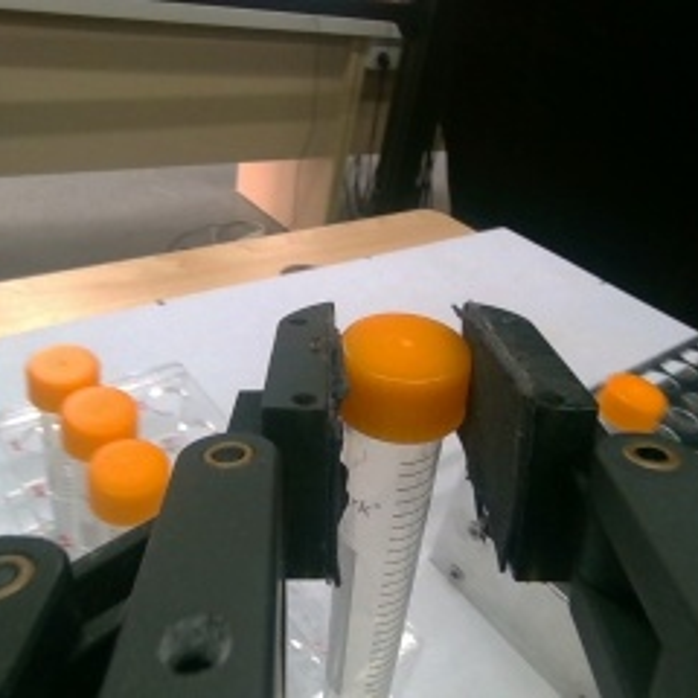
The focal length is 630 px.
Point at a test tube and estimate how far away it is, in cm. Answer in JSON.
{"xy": [405, 353], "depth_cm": 8.7}
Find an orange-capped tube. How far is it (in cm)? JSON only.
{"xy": [632, 399], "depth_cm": 21.3}
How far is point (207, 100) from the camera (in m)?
1.601
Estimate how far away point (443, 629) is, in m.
0.272
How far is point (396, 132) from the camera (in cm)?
153.1
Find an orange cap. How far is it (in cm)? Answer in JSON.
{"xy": [62, 367], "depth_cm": 18.7}
